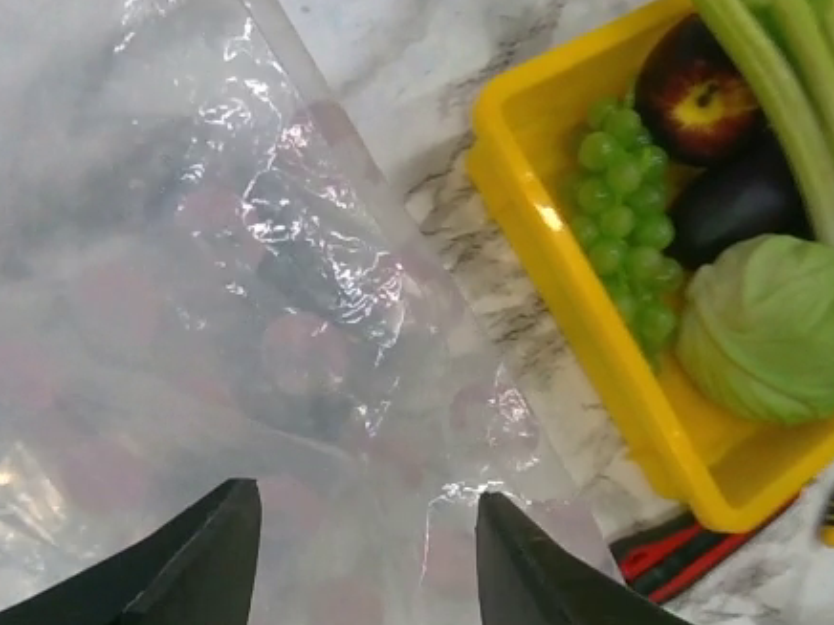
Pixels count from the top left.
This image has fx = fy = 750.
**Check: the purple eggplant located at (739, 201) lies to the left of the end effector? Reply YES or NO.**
NO

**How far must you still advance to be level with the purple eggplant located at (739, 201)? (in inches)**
10.3 inches

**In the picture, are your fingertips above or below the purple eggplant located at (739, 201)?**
Below

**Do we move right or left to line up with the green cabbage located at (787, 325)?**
Right

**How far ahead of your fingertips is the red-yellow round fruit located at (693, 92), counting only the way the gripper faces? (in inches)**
11.2 inches

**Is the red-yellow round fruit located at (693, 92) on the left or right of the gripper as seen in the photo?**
Right

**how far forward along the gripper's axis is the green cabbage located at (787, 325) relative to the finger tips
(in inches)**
6.9 inches

